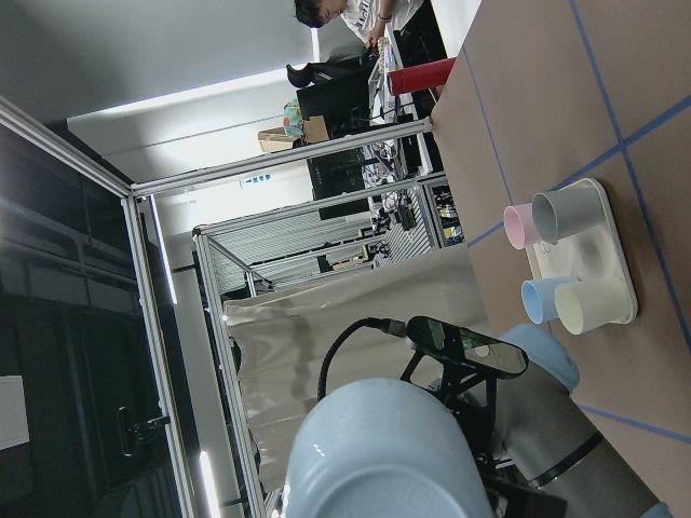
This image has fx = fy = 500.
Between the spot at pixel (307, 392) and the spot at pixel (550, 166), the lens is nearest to the spot at pixel (550, 166).
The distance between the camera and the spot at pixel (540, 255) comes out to 970 millimetres.
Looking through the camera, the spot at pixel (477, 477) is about 268 millimetres away.
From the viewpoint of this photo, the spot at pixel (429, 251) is 2092 millimetres away.
